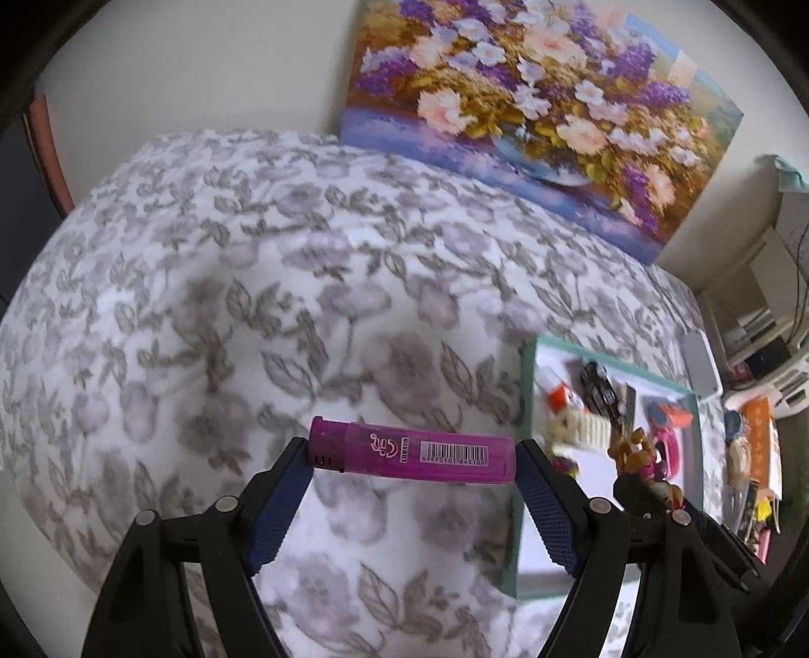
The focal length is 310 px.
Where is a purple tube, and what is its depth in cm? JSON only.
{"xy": [338, 446], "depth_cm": 10.7}
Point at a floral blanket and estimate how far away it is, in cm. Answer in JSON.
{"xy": [240, 286], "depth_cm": 26.2}
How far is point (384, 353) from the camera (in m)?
0.262
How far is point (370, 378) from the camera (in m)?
0.250
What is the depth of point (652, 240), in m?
0.389
